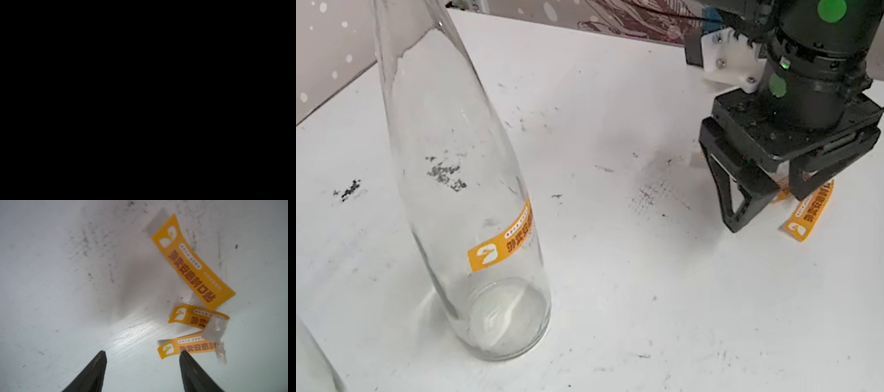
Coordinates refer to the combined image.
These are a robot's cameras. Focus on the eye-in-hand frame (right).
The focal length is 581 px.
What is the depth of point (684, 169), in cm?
54.8
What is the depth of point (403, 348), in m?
0.44
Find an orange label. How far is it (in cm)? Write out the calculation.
Location: (502, 240)
Edge pixels: (471, 269), (532, 217)
Size in pixels = √((532 - 471)² + (269 - 217)²) = 80 px
Physical size ≈ 4.7 cm
Depth = focal length × physical size / size in pixels = 581 × 4.7 / 80 = 34.1 cm
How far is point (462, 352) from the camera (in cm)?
42.8
